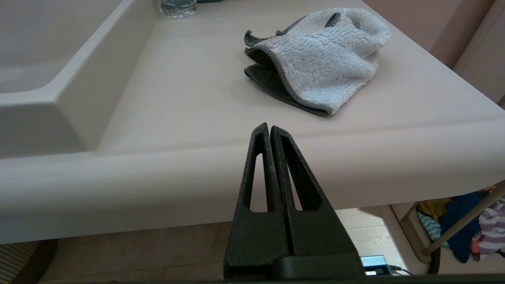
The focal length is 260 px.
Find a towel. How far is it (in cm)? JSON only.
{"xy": [315, 59], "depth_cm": 23.9}
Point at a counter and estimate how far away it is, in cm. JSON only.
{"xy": [177, 99], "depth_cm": 27.2}
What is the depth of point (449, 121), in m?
0.23
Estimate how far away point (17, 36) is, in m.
0.43
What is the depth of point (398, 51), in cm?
32.4
